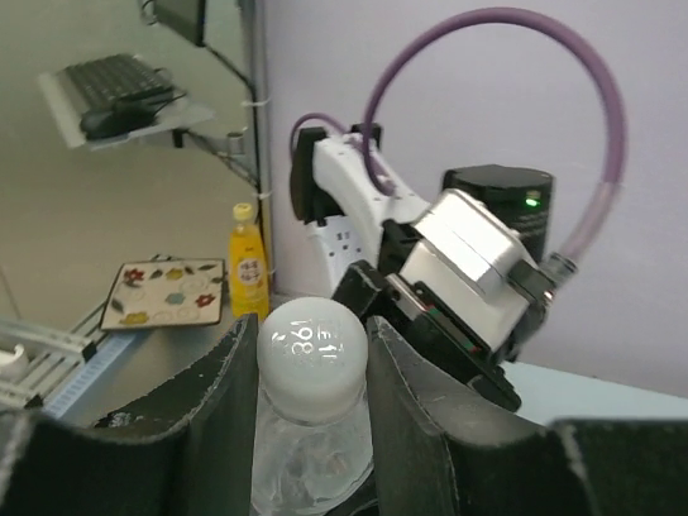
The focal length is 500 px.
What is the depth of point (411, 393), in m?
0.085
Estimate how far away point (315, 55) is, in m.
0.717
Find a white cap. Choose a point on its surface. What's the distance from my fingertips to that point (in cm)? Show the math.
Where the fingertips would meet: pixel (315, 322), depth ≈ 14.9 cm
White cap: pixel (311, 342), depth ≈ 13.7 cm
Ahead = object depth − fingertip depth = 13.7 − 14.9 = -1.2 cm
Right of the fingertips ≈ -0.1 cm
Down from the fingertips ≈ 0.4 cm
Distance = √(ahead² + right² + down²) = √((-1.2)² + (-0.1)² + 0.4²) = 1.3 cm
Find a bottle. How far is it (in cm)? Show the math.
Location: (247, 257)
Opposite edges: (229, 262), (266, 262)
Size in pixels = 266 − 229 = 37 px
Real size ≈ 6.1 cm
Distance = focal length × real size ÷ size in pixels = 500 × 6.1 ÷ 37 = 82.4 cm
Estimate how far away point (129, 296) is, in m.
0.932
